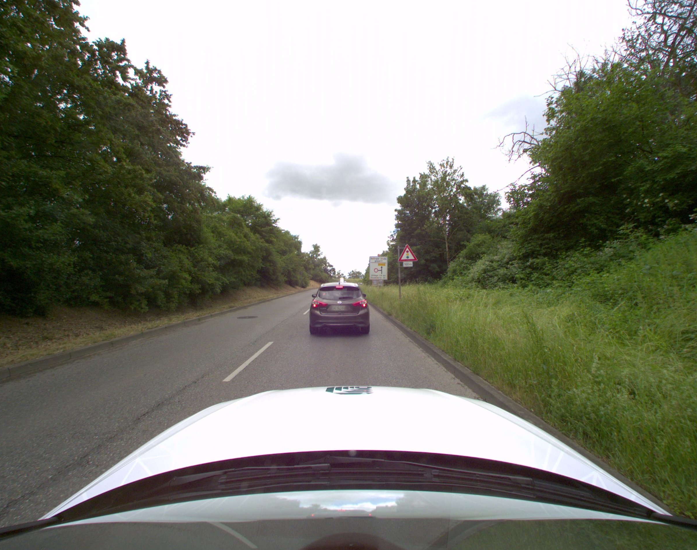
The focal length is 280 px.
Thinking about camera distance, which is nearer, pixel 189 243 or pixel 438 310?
pixel 438 310

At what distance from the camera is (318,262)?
79208 millimetres

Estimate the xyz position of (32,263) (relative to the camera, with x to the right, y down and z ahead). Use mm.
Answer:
(-6749, -228, 5896)

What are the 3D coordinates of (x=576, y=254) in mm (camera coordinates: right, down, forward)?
(9452, -831, 11778)

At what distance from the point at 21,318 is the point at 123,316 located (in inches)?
105

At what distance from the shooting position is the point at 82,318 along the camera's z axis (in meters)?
8.11

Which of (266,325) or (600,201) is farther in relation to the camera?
(600,201)

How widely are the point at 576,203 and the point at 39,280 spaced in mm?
19242

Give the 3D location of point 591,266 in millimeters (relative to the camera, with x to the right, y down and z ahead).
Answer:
(9157, -311, 10700)

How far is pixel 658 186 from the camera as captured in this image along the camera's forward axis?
10082mm

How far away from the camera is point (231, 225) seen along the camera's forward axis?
64.6 feet

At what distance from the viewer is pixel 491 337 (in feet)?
14.3

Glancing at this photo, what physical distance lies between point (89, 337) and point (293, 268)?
2917cm

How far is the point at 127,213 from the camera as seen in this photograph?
10253 millimetres

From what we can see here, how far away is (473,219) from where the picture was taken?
3197 centimetres

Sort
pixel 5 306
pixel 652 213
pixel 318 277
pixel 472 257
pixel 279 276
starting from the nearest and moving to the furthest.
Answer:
pixel 5 306 < pixel 652 213 < pixel 472 257 < pixel 279 276 < pixel 318 277

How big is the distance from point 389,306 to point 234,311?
770 centimetres

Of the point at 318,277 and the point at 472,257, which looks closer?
the point at 472,257

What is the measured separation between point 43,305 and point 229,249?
376 inches

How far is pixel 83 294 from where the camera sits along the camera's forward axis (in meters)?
8.54

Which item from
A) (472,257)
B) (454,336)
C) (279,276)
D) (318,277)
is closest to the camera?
(454,336)

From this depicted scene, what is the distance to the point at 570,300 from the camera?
6569mm

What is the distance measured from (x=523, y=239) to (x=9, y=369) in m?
19.0
